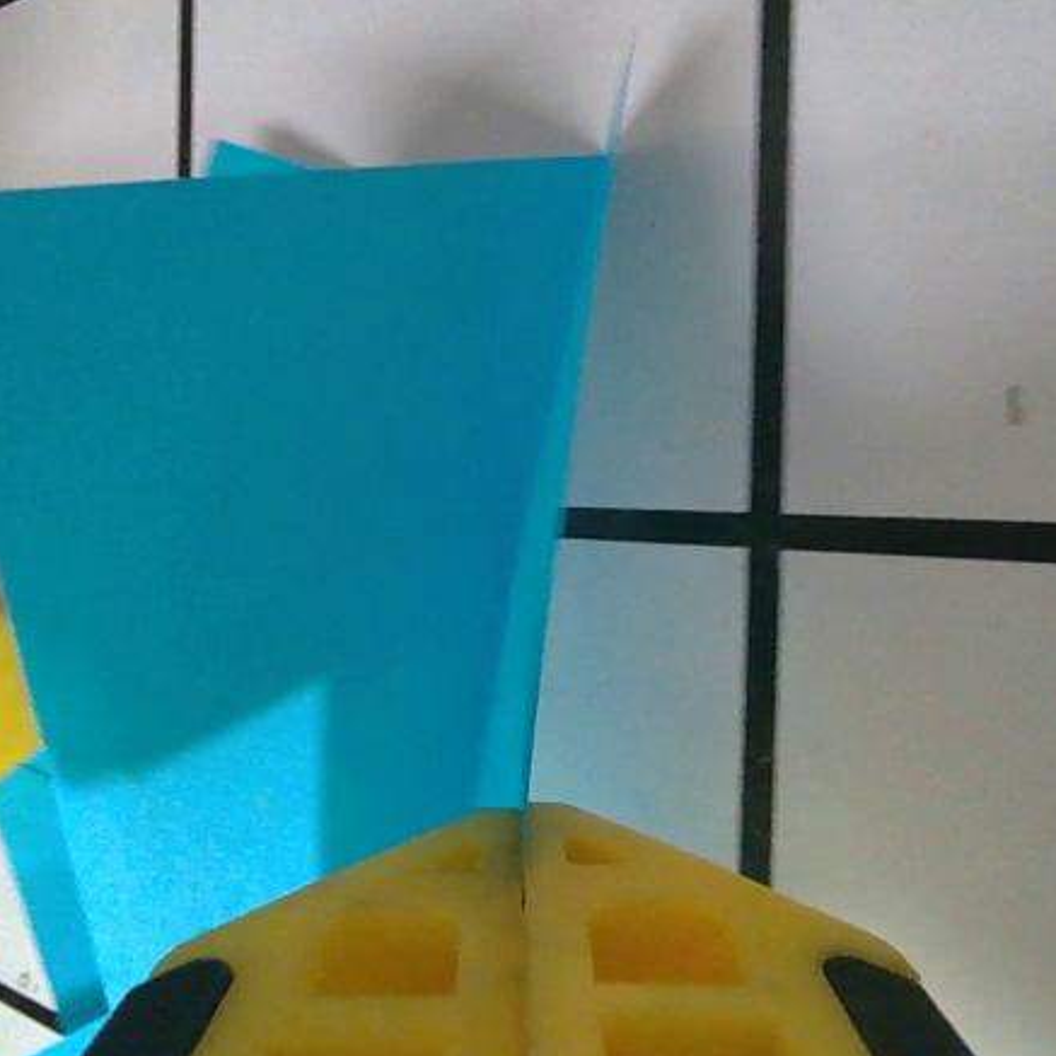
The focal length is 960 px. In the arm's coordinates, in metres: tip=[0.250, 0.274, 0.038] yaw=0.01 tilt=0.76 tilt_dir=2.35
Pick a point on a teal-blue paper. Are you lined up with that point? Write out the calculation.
Teal-blue paper: at (267, 407)
Going straight down, the gripper lands at: (642, 799)
Gap right in the image ≈ -0.037 m
Gap up in the image ≈ 0.048 m
Image right, in the arm's axes = (cos(yaw), sin(yaw)) = (cos(0.01), sin(0.01)) = (1.000, 0.010)
Image up, in the arm's axes = (-sin(yaw), cos(yaw)) = (-0.010, 1.000)
Move = gap right · image right + gap up · image up = -0.037 · (1.000, 0.010) + 0.048 · (-0.010, 1.000) = (-0.037, 0.048) m
Goal = tip + move = (0.250, 0.274) + (-0.037, 0.048) = (0.213, 0.322) m
Distance to move = √((-0.037)² + 0.048²) = 0.061 m
Lined up (within 0.02 m)? 0.061 ≥ 0.02, so no
